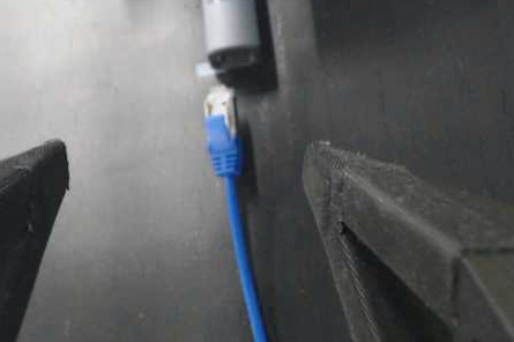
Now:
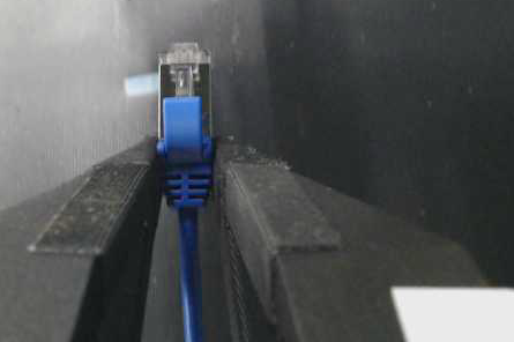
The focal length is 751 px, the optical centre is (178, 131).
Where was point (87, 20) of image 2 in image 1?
[160, 1]
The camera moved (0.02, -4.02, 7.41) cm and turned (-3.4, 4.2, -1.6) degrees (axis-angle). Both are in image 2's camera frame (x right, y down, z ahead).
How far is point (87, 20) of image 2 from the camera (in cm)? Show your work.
Same point in image 1: (160, 1)
Lens distortion: small
With the camera's turn undone = (160, 1) rotated by (3.4, -4.2, 1.6) degrees = (108, -47)
Shift in y = -47 - 20 = -67 px
Pixels from centre = -47 - 131 = -178 px
Depth = (focal length * move down - pixels from centre * move ahead) / shift = (751 * (-4.02) - (-178) * 7.41) / (-67) = (-3019.02 - (-1318.98)) / (-67) = -1700.04 / (-67) = 25.4 cm
